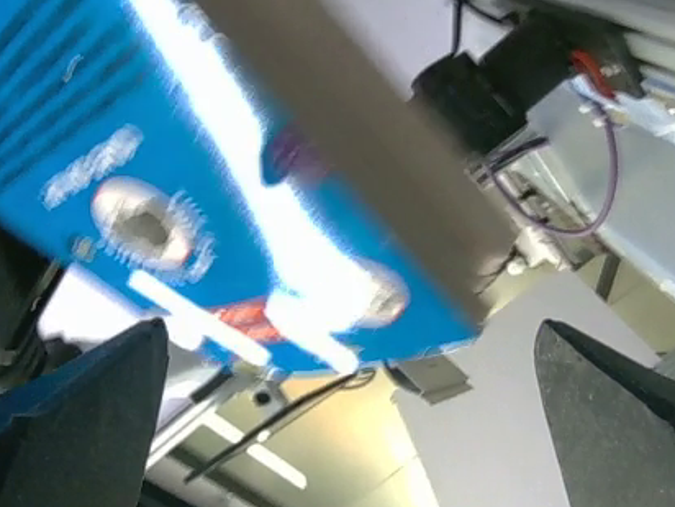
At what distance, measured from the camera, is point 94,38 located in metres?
0.138

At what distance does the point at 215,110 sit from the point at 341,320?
0.067 m

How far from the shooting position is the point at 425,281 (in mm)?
154

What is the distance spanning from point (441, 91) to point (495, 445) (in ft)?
8.036

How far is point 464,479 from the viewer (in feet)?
8.838

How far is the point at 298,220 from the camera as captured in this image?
156 mm

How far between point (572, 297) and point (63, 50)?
3.053 m

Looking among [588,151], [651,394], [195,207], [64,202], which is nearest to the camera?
[651,394]

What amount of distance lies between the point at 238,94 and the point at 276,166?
1.9 centimetres

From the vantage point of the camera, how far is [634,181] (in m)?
0.658

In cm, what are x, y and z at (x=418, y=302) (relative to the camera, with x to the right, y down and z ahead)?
(2.0, 1.2, 15.9)

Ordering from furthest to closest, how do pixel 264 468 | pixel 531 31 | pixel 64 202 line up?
pixel 264 468, pixel 531 31, pixel 64 202

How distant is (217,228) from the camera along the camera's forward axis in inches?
6.70

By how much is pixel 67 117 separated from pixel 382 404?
331.9cm

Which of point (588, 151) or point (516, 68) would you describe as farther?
point (588, 151)

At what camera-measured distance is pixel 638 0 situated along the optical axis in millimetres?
388

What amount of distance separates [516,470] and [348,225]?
105.58 inches

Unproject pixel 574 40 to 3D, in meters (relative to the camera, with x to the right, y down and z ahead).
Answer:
(0.190, -0.171, 0.504)

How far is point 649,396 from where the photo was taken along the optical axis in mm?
92

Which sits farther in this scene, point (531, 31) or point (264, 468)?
point (264, 468)

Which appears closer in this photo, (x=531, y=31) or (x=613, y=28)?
(x=613, y=28)

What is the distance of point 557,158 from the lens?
90.1cm

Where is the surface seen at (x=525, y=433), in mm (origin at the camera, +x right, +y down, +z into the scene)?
(780, 749, 2654)
